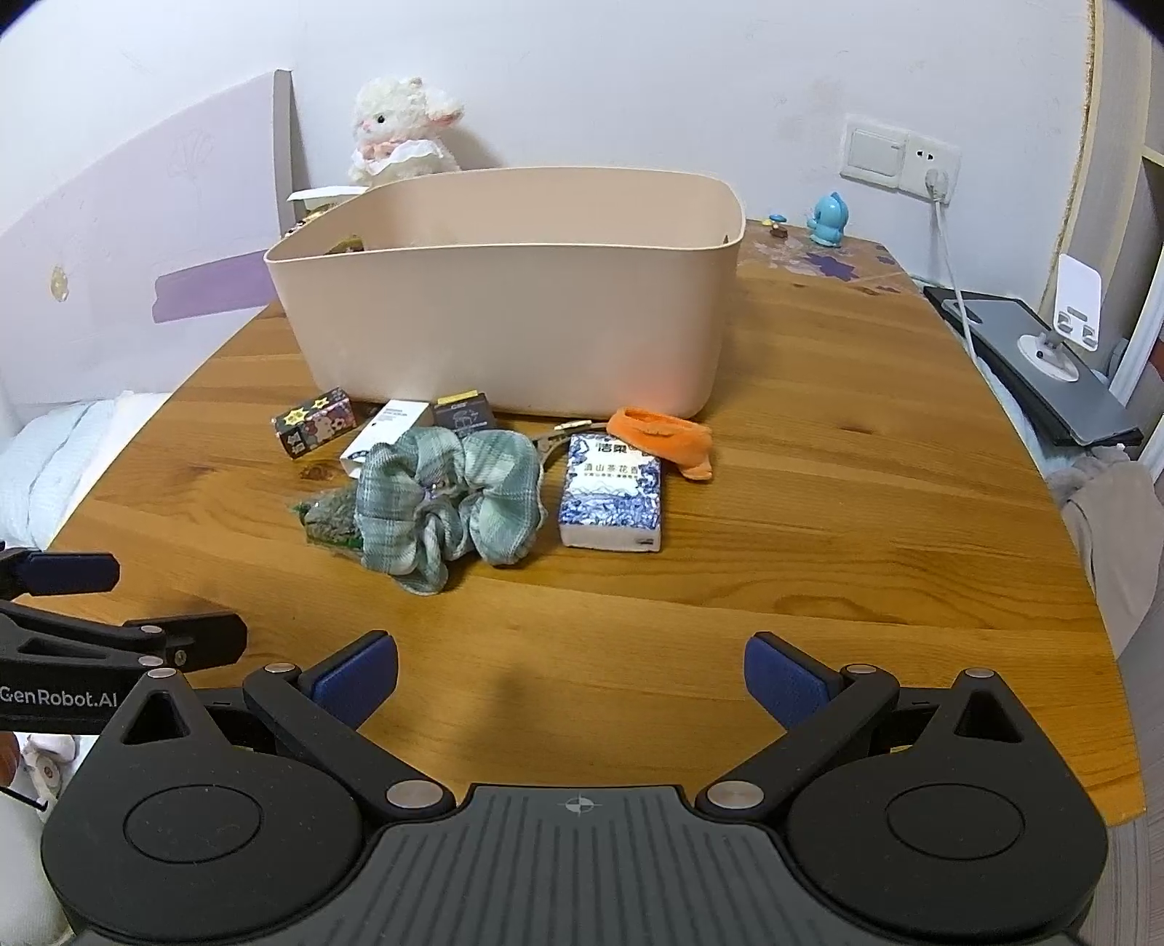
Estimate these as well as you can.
If the blue-and-white tissue pack's image x-coordinate (increasing rightward) were mistakenly reported using the white plush lamb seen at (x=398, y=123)'s, would the value be too large or too small? -> too small
If the camera focused exactly on the white plush lamb, would the blue-and-white tissue pack be blurred because it lies behind the focus or in front of the focus? -> in front of the focus
Measuring each object's horizontal distance from the right edge of the image, which is closer, the white plush lamb or the blue-and-white tissue pack? -> the blue-and-white tissue pack
Suppose the robot's fingers can barely span the beige bin seen at (x=555, y=290). Would they span the blue-and-white tissue pack? -> yes
If a short strip of tape had to go all the way around its width, which is it more likely to reach around, the blue-and-white tissue pack or the beige bin seen at (x=555, y=290)? -> the blue-and-white tissue pack
Sweeping upward from the bottom border of the picture, would the blue-and-white tissue pack be reached before the white plush lamb? -> yes
